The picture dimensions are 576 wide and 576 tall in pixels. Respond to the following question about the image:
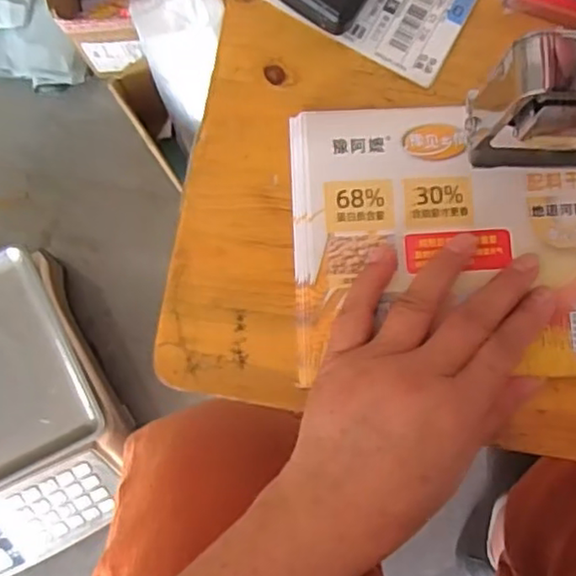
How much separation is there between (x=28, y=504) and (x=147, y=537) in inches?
20.09

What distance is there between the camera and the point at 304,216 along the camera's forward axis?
1.076ft

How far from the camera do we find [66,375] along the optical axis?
2.446 feet

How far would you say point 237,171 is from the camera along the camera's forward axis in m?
0.34

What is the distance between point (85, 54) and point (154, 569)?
721 millimetres

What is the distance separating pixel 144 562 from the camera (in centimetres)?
33.4

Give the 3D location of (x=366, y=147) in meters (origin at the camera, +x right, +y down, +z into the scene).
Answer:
(0.042, -0.070, 0.327)

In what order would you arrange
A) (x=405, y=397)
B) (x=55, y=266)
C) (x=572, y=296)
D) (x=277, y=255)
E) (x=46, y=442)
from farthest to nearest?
(x=55, y=266), (x=46, y=442), (x=277, y=255), (x=572, y=296), (x=405, y=397)

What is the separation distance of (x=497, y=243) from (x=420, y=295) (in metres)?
0.05

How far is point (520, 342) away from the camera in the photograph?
0.29 m

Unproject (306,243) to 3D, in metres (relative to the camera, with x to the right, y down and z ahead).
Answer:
(0.011, -0.022, 0.326)

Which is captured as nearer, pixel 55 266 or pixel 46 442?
pixel 46 442

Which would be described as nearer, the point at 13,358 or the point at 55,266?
the point at 13,358

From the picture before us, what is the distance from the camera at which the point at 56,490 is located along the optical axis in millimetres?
781

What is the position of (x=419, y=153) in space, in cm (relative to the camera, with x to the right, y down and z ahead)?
(6.8, -6.8, 32.4)

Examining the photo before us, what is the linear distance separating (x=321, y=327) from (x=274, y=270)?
4.4cm

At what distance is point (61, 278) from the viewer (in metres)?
0.84

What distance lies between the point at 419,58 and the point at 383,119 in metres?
0.04

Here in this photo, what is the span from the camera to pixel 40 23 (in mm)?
907

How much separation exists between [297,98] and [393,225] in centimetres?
8.7

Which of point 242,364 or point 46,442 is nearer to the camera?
point 242,364

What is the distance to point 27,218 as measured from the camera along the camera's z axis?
2.985 feet

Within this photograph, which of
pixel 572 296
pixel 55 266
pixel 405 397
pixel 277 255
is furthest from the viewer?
pixel 55 266
